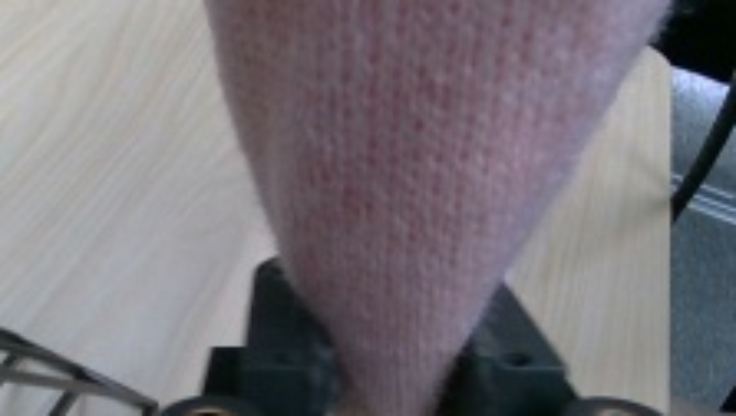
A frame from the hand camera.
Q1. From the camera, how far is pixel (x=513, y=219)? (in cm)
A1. 7.8

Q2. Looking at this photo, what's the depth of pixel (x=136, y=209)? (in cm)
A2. 36.4

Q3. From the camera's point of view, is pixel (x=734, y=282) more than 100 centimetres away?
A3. yes

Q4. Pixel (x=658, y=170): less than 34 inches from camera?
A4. yes

